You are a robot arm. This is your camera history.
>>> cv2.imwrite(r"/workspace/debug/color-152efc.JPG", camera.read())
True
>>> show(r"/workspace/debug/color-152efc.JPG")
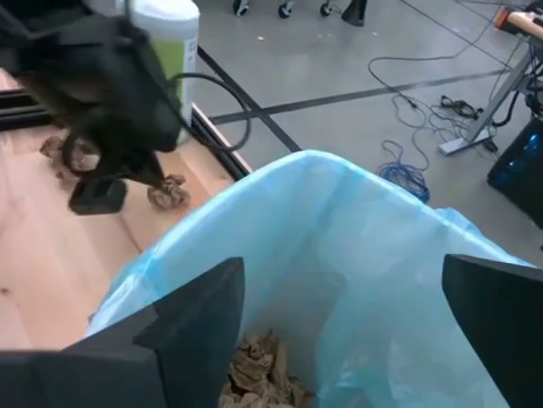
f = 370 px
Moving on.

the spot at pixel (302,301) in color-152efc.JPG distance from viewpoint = 0.27 metres
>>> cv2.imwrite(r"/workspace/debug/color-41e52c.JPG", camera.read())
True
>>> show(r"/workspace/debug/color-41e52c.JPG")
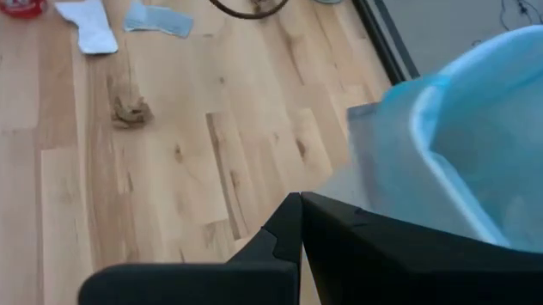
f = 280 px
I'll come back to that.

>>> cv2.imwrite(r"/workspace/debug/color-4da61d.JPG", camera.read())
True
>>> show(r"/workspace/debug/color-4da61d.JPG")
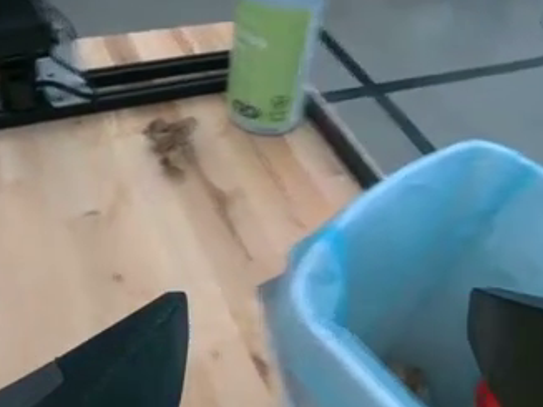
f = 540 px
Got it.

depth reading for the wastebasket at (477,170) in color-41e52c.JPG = 0.26 metres
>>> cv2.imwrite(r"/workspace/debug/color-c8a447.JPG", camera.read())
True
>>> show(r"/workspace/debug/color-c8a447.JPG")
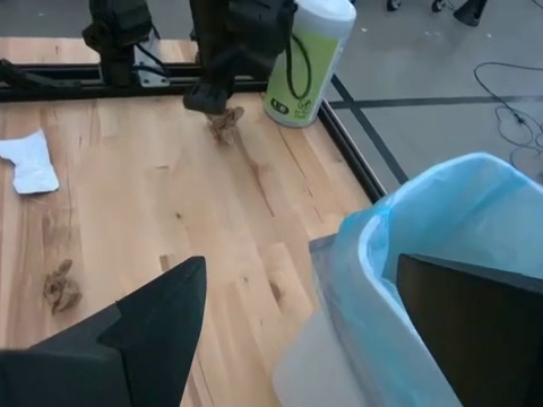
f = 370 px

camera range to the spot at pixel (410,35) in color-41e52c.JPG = 1.79 metres
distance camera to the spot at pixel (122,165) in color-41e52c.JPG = 0.38 metres
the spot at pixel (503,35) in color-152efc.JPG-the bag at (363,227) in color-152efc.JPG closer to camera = the bag at (363,227) in color-152efc.JPG
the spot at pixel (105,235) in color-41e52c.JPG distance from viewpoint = 0.35 metres
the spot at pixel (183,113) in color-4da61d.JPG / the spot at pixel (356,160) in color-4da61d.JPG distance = 0.25 metres
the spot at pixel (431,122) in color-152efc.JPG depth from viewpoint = 2.61 metres
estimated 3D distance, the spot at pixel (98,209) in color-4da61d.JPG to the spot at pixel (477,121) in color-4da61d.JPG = 1.94 metres
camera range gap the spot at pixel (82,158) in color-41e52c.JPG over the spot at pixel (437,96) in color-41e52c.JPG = 0.22 metres
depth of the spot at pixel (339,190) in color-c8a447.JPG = 0.63 metres
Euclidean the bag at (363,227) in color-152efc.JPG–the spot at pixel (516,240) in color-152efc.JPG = 2.10 metres
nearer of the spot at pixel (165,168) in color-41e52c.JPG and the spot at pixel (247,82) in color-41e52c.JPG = the spot at pixel (165,168) in color-41e52c.JPG
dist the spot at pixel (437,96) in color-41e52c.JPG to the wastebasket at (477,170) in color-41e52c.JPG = 0.16 metres
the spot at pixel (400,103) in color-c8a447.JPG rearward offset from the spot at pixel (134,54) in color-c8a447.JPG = 1.72 metres
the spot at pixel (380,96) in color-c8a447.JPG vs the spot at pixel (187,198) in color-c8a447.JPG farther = the spot at pixel (380,96) in color-c8a447.JPG
